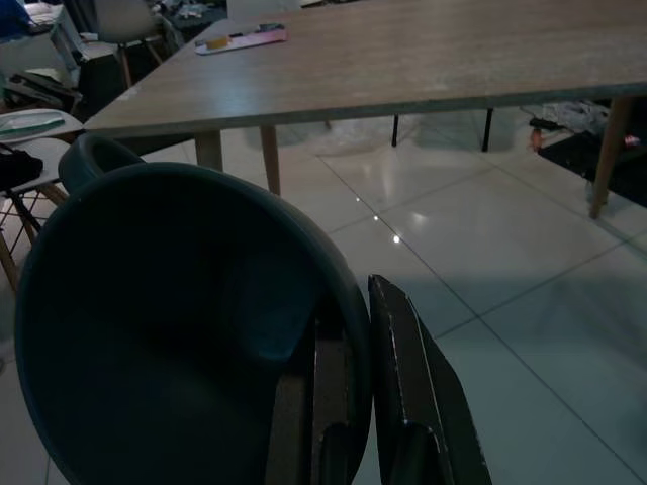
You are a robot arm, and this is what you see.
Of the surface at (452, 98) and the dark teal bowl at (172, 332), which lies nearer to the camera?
dark teal bowl at (172, 332)
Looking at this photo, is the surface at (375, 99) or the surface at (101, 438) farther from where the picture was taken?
surface at (375, 99)
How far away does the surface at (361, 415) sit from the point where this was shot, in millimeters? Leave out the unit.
76
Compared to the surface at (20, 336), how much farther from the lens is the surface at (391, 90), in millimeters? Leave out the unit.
416
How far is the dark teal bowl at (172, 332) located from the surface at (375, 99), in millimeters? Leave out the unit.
428
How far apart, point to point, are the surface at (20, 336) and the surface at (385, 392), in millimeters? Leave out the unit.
89
